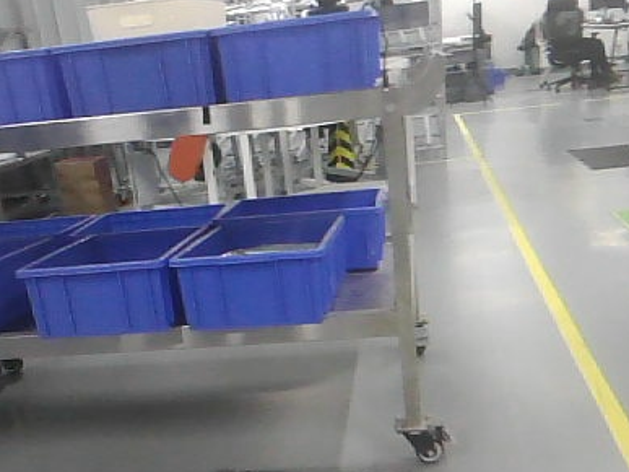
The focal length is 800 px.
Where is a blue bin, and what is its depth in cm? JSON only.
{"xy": [319, 54], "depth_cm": 168.5}
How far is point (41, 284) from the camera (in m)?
1.807
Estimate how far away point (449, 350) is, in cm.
252.8
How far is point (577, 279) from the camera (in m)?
3.025
